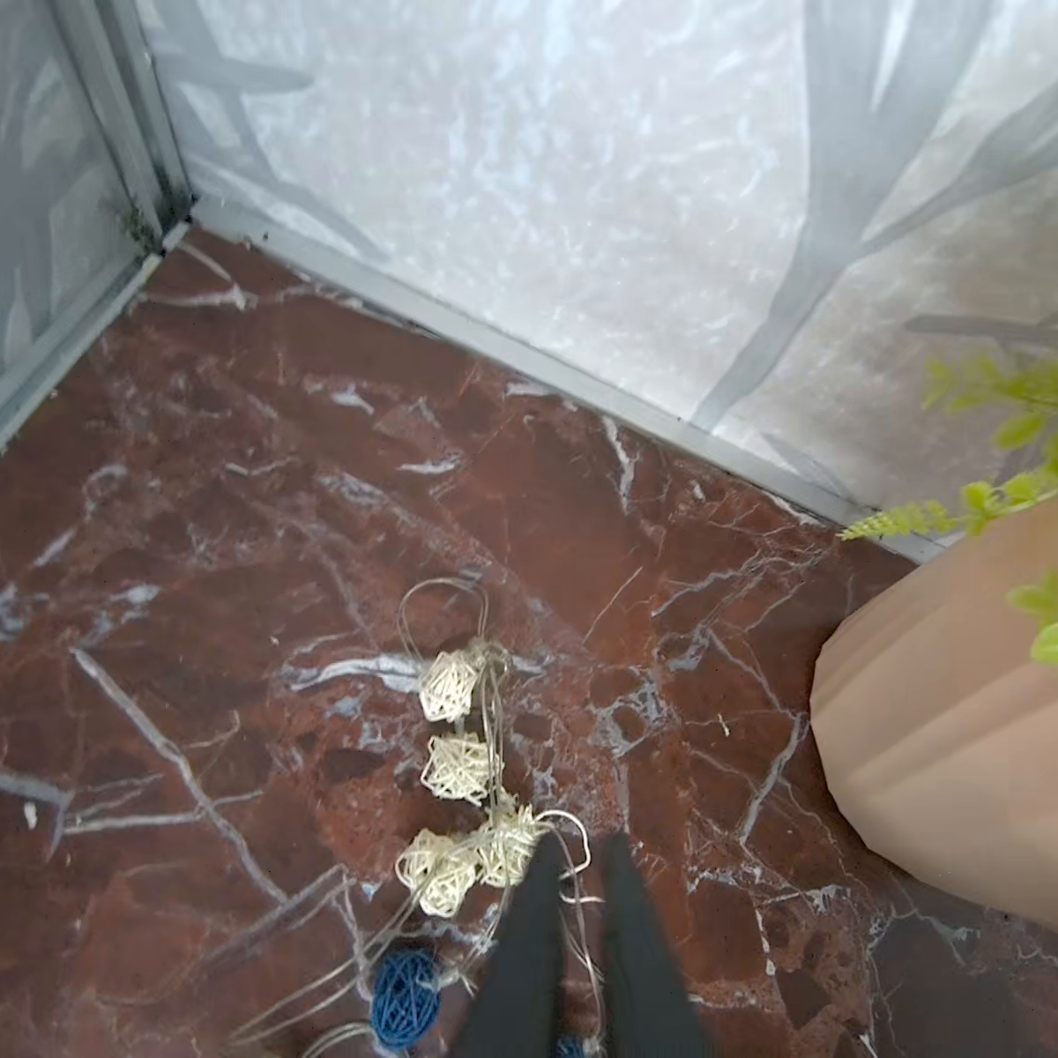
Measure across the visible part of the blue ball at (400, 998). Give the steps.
Real span ≈ 2.7 cm
Endpoints: (373, 995), (440, 1003)
Span in pixels = √((440 − 373)² + (1003 − 995)²) = 67 px
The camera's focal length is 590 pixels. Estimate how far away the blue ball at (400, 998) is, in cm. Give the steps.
Depth = focal length × real span / span in pixels = 590 × 2.7 / 67 = 23.8 cm
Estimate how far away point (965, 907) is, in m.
0.35
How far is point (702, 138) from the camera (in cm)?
28.5
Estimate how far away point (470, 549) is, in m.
0.34
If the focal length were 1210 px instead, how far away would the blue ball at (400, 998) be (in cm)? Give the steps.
Depth = focal length × real span / span in pixels = 1210 × 2.7 / 67 = 48.8 cm
